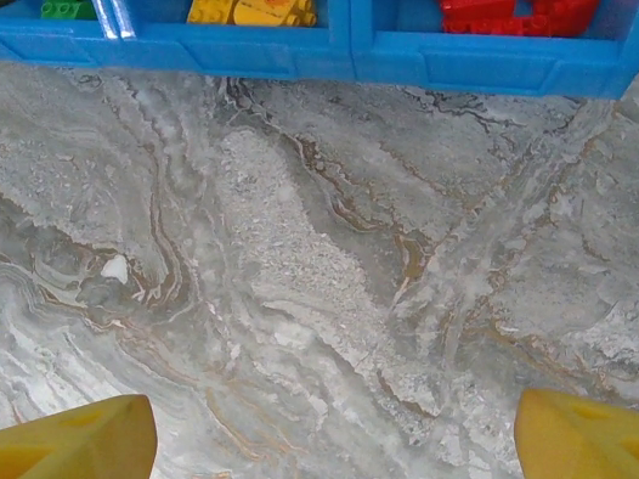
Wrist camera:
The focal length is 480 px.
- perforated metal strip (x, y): no perforated metal strip in this image
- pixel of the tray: (306, 60)
